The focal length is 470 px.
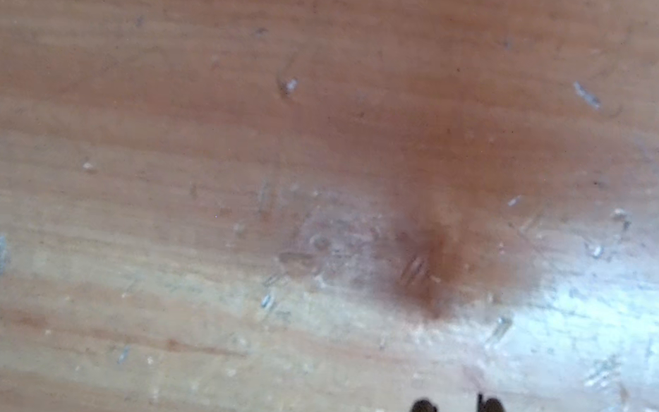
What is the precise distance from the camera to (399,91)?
0.096 metres

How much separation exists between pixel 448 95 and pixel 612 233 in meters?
0.045

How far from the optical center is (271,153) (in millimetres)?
110

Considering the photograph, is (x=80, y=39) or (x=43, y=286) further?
(x=43, y=286)

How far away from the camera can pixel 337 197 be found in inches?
4.29

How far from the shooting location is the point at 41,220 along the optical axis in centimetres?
13.5

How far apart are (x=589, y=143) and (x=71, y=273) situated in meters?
0.127

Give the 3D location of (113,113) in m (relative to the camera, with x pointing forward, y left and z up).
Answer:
(0.118, 0.045, 0.020)

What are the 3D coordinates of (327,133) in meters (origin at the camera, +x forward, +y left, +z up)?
(0.104, 0.000, 0.015)

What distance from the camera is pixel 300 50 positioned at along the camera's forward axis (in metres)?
0.099

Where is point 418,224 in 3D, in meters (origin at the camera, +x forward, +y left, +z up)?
(0.106, -0.020, -0.004)

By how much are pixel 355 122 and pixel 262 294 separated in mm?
48

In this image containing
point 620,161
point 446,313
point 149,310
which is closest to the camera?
point 620,161

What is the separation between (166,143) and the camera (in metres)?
0.117

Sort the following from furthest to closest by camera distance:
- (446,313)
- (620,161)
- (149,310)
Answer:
(149,310) → (446,313) → (620,161)

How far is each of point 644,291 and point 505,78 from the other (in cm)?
5.5

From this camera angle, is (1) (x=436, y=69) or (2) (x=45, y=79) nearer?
(1) (x=436, y=69)

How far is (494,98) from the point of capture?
9.0 centimetres

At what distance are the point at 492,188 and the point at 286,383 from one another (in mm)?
72

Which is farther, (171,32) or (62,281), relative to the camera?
(62,281)

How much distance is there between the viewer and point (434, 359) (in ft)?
0.386

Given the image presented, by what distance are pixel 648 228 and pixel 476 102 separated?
1.79 inches

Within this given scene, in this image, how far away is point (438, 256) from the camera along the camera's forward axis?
0.351 ft
